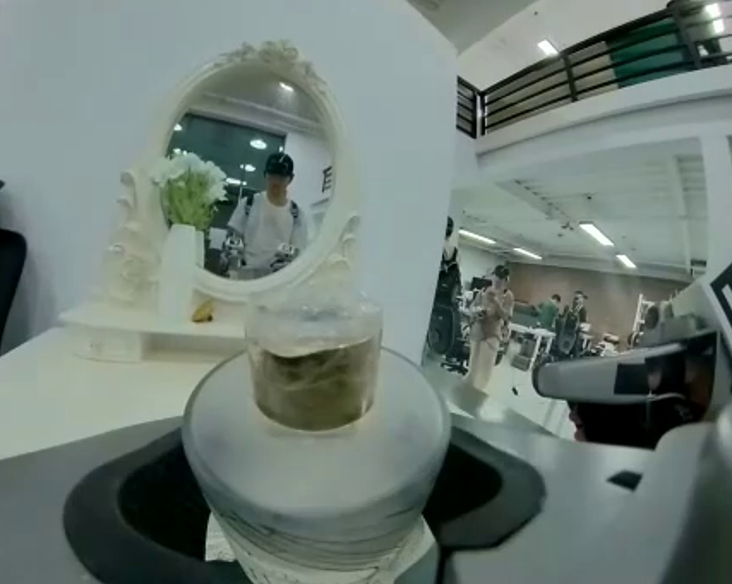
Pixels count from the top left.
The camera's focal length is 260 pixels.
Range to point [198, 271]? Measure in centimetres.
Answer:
51.2 cm
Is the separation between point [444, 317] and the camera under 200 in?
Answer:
yes
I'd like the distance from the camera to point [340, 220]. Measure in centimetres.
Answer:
67.4 cm
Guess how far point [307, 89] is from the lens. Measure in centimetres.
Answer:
57.0 cm
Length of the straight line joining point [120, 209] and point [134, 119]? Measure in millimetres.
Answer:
228 mm
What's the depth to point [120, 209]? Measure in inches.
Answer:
15.8 in
